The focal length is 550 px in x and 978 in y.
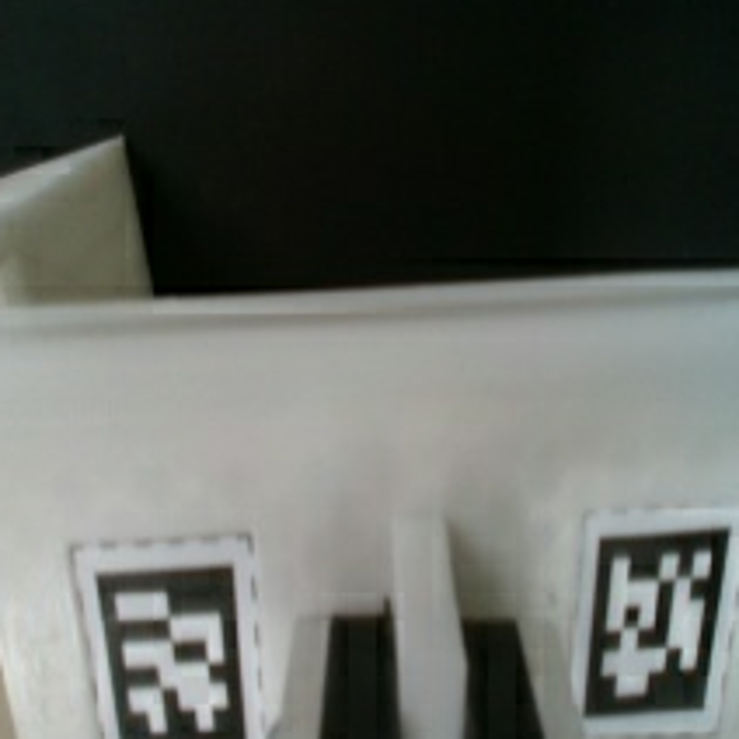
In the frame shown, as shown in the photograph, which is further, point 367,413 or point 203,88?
point 203,88

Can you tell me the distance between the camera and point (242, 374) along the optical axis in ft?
0.331

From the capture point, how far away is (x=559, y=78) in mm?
130

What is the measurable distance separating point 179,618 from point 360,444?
4.2cm

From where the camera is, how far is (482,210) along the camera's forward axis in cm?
13.6

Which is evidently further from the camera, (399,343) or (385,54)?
(385,54)

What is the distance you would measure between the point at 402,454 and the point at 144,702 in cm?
6.2

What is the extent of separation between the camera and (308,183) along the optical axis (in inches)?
5.29

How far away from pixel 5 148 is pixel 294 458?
0.282ft

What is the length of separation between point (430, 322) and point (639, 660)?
0.063m

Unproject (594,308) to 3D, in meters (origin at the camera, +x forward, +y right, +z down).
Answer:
(0.099, 0.041, -0.006)

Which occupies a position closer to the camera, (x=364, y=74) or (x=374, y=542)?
(x=374, y=542)

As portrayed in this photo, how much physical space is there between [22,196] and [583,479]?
0.107 meters

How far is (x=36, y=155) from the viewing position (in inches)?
5.22

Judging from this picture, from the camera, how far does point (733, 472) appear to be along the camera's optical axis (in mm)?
107

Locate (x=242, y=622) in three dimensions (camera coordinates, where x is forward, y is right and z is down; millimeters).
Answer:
(112, -26, 29)

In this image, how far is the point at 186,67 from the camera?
0.422 feet

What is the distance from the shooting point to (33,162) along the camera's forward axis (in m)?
0.133

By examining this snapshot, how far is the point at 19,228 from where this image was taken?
0.093 metres

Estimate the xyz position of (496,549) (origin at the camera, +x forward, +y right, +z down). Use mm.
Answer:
(109, 25, 20)

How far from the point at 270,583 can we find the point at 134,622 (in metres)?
0.028
